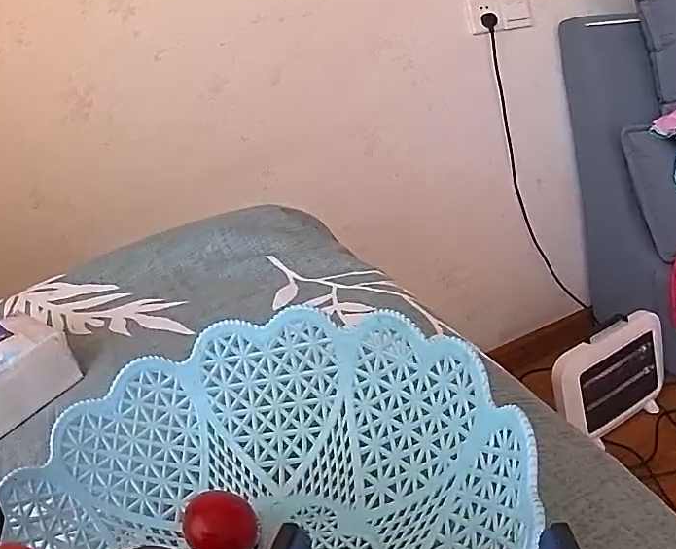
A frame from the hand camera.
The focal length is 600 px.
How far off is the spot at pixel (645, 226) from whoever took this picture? Around 1296 millimeters
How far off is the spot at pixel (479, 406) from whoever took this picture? Around 185 millimeters
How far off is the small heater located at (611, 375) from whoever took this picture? Around 1175 millimeters
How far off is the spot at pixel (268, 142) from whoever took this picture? Around 1182 millimeters
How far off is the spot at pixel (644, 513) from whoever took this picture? Around 175 millimeters
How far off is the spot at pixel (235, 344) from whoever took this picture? Around 260 millimeters
